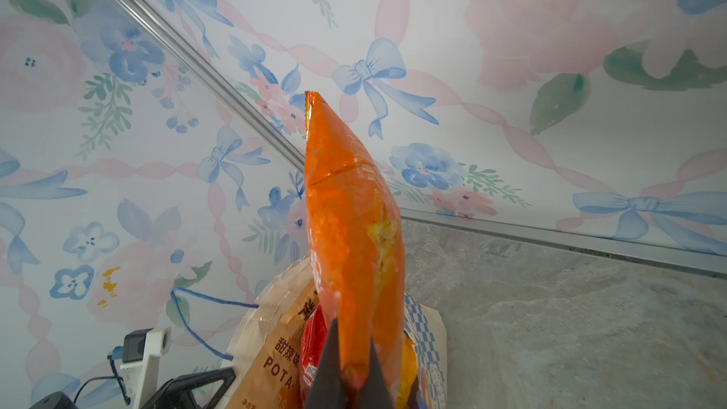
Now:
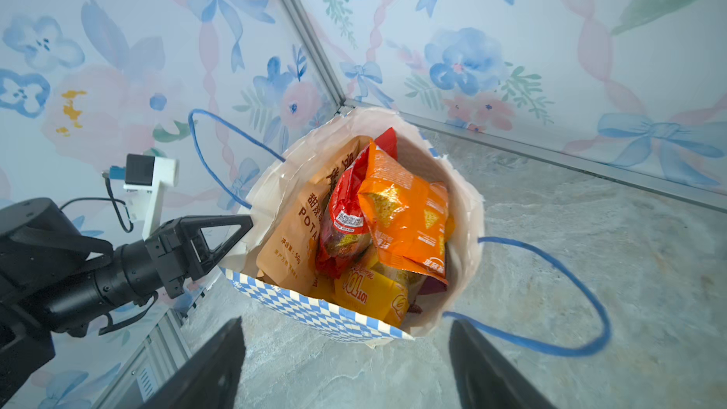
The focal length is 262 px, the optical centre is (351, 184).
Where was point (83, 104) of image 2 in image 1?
[118, 277]
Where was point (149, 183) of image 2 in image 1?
[141, 358]
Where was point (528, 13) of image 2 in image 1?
[455, 128]
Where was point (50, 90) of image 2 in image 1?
[93, 274]
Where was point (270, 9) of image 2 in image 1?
[265, 154]
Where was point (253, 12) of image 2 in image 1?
[250, 161]
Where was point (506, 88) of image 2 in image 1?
[471, 181]
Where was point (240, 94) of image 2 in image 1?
[247, 227]
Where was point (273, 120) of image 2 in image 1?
[281, 240]
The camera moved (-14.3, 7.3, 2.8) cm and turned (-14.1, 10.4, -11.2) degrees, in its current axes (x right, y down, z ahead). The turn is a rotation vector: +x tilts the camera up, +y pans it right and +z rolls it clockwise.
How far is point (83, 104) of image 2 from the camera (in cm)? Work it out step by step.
In image 1: (118, 277)
Lens distortion: small
Without the rotation = (118, 277) rotated by (14.1, -10.4, 11.2) degrees = (17, 162)
Shift in x = 17 - 83 = -66 px
Pixels from centre = 17 - 351 = -334 px
Depth = (focal length * move right - pixels from centre * move ahead) / shift = (262 * (-14.3) - (-334) * 2.8) / (-66) = (-3746.6 - (-935.2)) / (-66) = -2811.4 / (-66) = 42.6 cm
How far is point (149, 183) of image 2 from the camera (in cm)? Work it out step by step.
In image 1: (141, 358)
Lens distortion: small, but non-square pixels can throw off triangulation
Depth by eye ~ 29.8 cm
